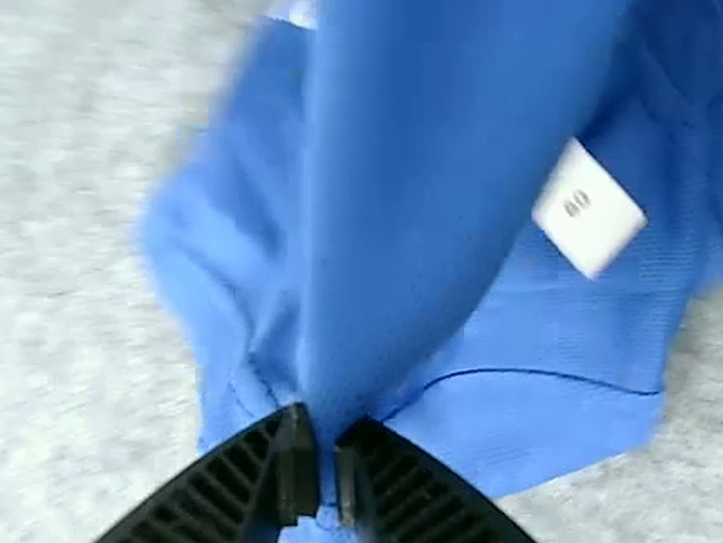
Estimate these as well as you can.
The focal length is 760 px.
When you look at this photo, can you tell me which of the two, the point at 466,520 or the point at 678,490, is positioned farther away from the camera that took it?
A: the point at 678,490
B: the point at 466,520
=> A: the point at 678,490
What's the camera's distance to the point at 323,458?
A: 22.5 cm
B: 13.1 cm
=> B: 13.1 cm
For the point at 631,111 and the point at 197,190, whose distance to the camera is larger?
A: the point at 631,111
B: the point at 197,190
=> B: the point at 197,190
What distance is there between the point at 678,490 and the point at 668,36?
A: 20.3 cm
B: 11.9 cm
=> B: 11.9 cm
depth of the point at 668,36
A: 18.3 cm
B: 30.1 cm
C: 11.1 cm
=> A: 18.3 cm
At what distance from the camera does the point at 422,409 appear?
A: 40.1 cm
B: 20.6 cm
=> B: 20.6 cm
